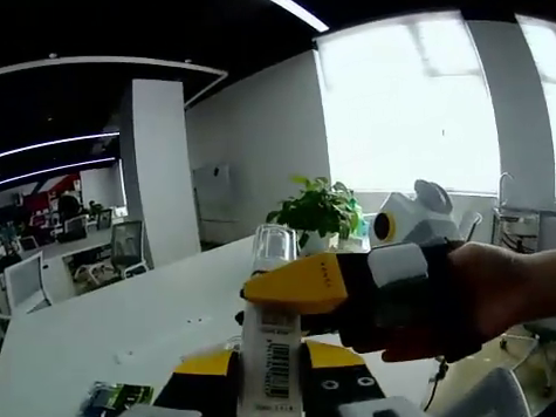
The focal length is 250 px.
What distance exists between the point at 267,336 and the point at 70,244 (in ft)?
9.80

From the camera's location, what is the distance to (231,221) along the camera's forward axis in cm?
360.4

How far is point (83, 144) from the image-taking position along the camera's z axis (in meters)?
4.12

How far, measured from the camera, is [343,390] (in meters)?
0.06

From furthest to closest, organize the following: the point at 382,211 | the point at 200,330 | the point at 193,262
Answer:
the point at 193,262 > the point at 200,330 > the point at 382,211

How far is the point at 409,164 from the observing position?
82.78 inches

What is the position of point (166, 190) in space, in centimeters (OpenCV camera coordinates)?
(-135.5, -24.4, 281.0)

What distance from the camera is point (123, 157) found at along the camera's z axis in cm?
276.7

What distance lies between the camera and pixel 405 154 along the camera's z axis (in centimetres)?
210.5

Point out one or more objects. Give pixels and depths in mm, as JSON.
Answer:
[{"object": "white table", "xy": [96, 337], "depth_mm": 499}, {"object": "white bottle", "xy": [270, 343], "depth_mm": 98}, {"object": "small dark green packet", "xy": [115, 400], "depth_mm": 293}, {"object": "potted plant", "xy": [323, 209], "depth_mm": 1016}]

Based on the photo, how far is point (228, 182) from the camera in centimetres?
344.3

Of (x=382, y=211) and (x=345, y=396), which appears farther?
(x=382, y=211)

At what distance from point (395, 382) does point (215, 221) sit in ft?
12.03

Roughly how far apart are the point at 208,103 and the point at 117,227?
97.99 inches

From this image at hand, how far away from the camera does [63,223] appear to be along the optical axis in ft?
8.41

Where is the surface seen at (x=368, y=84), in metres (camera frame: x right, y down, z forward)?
(0.926, -1.276, 2.186)

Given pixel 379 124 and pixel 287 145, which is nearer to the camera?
pixel 379 124

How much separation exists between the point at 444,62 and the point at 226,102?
2.90m
